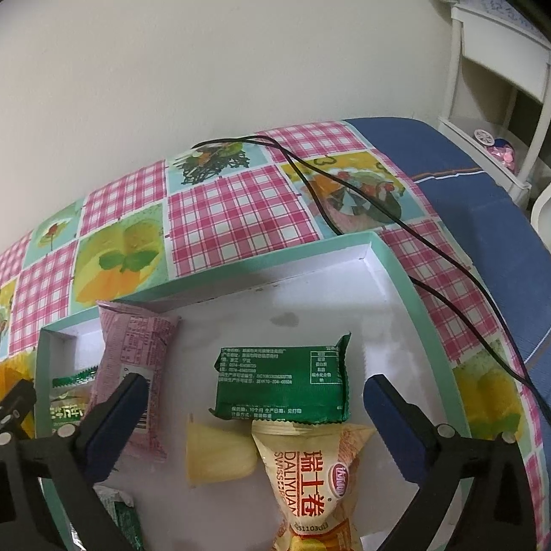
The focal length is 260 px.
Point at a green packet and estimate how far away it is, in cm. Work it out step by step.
Position in the image: (283, 381)
Opposite edges: (217, 376), (348, 379)
Size in the image = √((348 - 217)² + (379 - 376)²) = 131 px
Actual size ≈ 7.1 cm
Distance = focal length × actual size / size in the image = 260 × 7.1 / 131 = 14.1 cm
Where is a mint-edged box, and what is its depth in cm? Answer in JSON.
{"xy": [396, 271], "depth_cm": 15.5}
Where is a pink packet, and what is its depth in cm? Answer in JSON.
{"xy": [134, 352], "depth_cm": 14.3}
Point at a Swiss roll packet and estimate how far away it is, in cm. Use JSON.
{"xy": [312, 479], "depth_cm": 9.6}
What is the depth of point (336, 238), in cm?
17.0
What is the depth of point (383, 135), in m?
0.273
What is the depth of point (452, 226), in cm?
19.4
